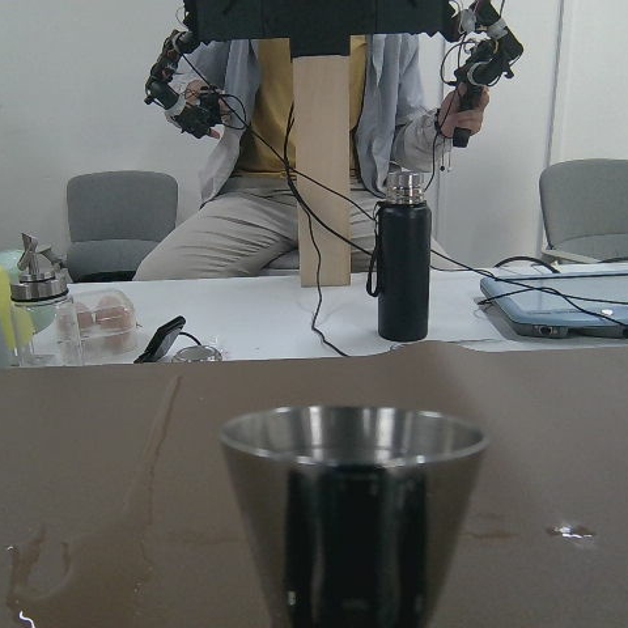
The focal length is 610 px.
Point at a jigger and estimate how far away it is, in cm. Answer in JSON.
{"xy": [352, 493], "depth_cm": 19.3}
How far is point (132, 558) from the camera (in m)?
0.297
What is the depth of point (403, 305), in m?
0.834
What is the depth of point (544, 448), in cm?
37.6
